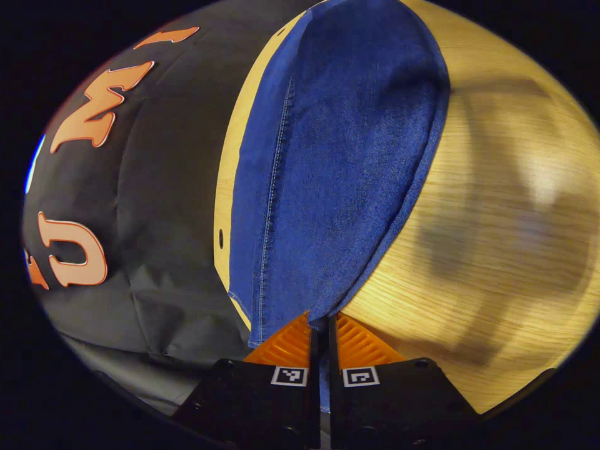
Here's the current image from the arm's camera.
the depth at the surface at (415, 289)? (Unit: centimeters) A rough figure will do.
8 cm
the depth at the surface at (362, 280)? (Unit: centimeters) A rough figure will do.
10 cm
the depth at the surface at (159, 189)? (Unit: centimeters) A rough figure will do.
41 cm
the depth at the surface at (177, 258)? (Unit: centimeters) A rough figure will do.
48 cm
the depth at the surface at (152, 239)? (Unit: centimeters) A rough figure will do.
43 cm
the depth at the surface at (163, 142)? (Unit: centimeters) A rough figure will do.
38 cm
